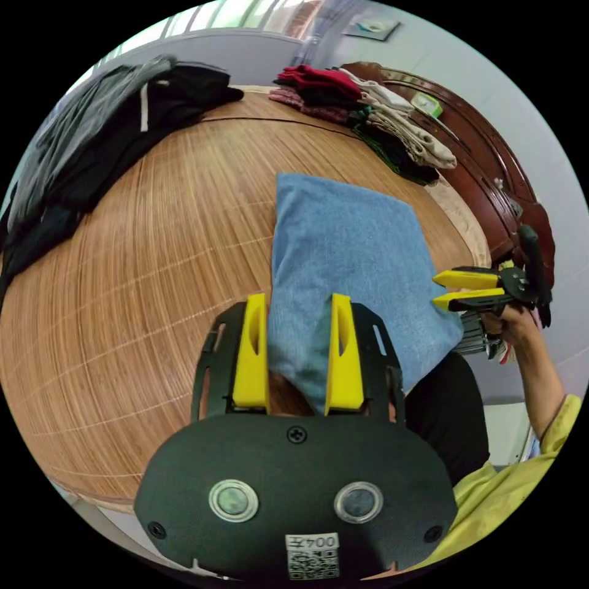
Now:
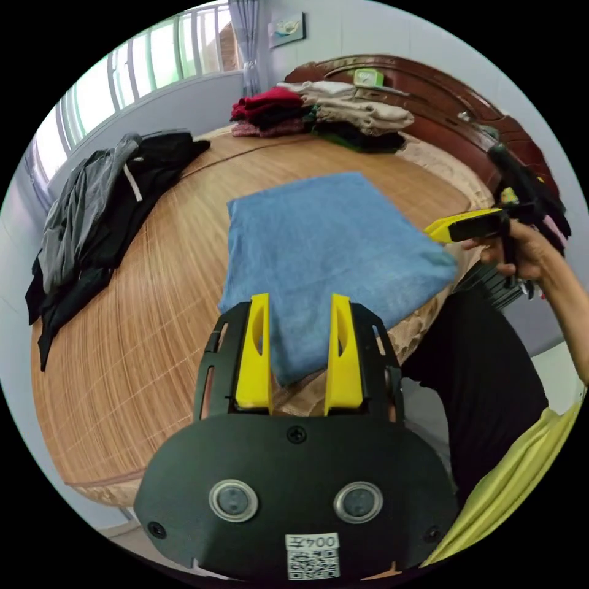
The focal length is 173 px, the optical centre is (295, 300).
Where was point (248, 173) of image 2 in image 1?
[286, 146]
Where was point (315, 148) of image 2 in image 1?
[356, 149]
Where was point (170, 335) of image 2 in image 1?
[161, 353]
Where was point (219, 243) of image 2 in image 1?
[244, 227]
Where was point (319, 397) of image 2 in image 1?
hidden
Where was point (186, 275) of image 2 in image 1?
[190, 262]
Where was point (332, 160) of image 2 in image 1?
[373, 171]
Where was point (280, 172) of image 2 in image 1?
[322, 160]
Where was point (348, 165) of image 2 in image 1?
[387, 184]
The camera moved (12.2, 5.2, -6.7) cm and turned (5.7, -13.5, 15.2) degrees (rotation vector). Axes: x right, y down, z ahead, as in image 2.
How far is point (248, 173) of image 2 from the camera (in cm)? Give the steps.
Same point in image 1: (286, 146)
Lens distortion: too large to triangulate
Estimated depth: about 48.9 cm
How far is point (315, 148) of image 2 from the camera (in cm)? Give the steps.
Same point in image 1: (356, 149)
Lens distortion: too large to triangulate
Estimated depth: about 60.7 cm
